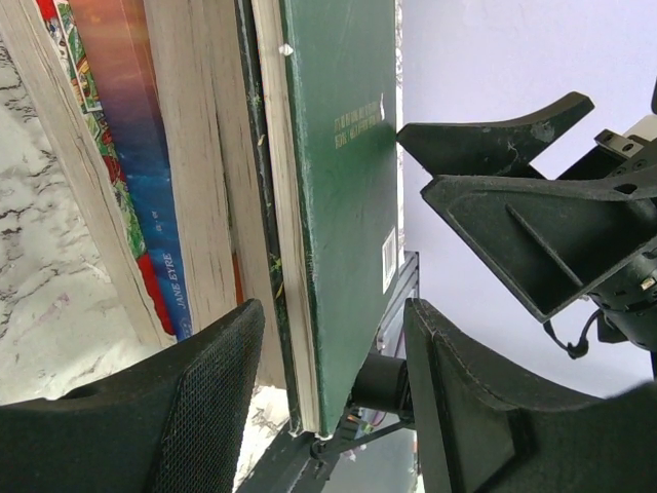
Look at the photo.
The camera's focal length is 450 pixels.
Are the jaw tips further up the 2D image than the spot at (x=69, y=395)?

yes

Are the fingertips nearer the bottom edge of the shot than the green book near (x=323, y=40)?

yes

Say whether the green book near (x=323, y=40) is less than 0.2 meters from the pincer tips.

yes

